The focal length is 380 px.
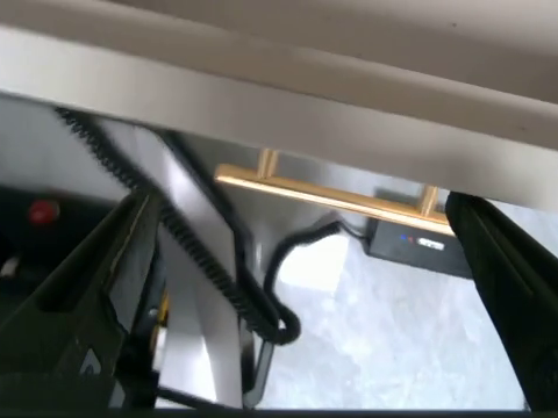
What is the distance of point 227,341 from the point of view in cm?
48.9

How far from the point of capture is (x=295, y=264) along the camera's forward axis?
73.8 centimetres

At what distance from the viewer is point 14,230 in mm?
454

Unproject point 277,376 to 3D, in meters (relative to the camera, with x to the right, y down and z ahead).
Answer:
(-0.004, 0.378, 0.846)

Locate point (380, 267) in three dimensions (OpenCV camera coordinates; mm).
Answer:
(196, 113, 729)

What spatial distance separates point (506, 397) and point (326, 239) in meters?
0.567

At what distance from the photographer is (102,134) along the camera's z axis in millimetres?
407

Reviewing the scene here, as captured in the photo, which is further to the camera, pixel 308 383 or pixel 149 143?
pixel 308 383

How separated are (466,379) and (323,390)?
0.316 metres

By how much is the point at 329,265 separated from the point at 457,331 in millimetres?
312

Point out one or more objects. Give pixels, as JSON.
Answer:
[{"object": "drawer handle", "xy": [331, 194]}]

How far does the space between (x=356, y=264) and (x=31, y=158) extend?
1.807 feet

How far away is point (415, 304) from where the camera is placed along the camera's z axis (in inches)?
29.82

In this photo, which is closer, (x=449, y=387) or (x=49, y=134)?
(x=49, y=134)

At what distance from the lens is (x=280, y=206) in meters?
0.693

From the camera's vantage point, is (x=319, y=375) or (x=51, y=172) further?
(x=319, y=375)

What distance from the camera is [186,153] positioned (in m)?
0.432

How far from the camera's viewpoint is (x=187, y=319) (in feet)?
1.539
